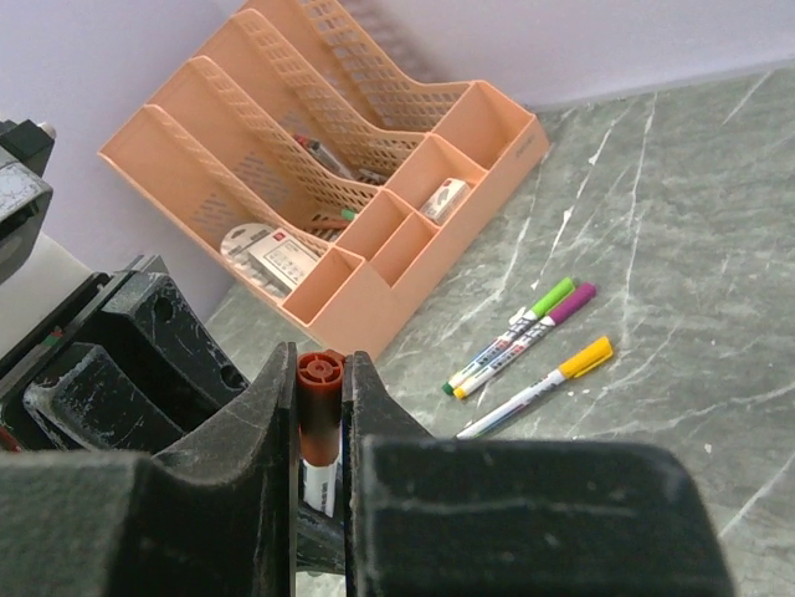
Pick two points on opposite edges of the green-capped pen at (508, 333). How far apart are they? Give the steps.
Real size ≈ 14.0 cm
Opposite edges: (443, 389), (572, 280)
Size in the image = √((572 - 443)² + (389 - 280)²) = 169 px
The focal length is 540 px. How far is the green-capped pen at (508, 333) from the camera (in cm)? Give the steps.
Distance = focal length · real size / size in the image = 540 · 14.0 / 169 = 44.7 cm
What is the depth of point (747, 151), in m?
0.433
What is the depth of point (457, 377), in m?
0.456
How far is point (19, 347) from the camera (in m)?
0.150
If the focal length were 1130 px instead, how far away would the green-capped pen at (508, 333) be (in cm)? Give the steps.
Distance = focal length · real size / size in the image = 1130 · 14.0 / 169 = 93.6 cm
